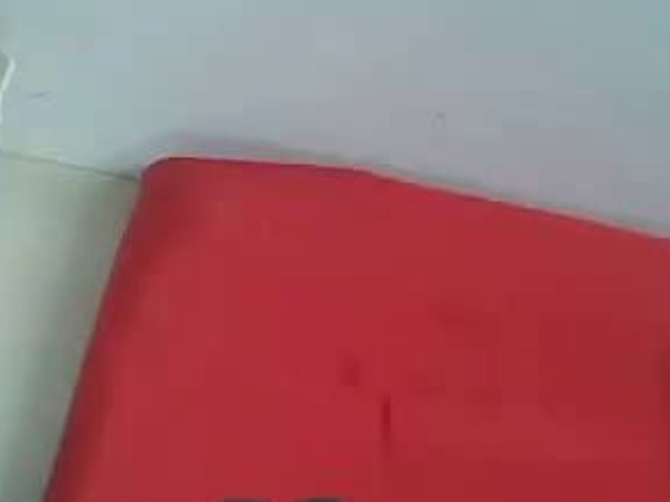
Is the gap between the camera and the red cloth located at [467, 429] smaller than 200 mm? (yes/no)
no
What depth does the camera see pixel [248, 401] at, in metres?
It's about 0.504 m away.
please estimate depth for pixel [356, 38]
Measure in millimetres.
558 mm or so.
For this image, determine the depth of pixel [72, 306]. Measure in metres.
I'd say 0.550 m.
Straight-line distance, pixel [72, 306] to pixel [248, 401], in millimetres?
Somewhere around 108 mm.
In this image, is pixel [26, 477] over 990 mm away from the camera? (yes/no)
no
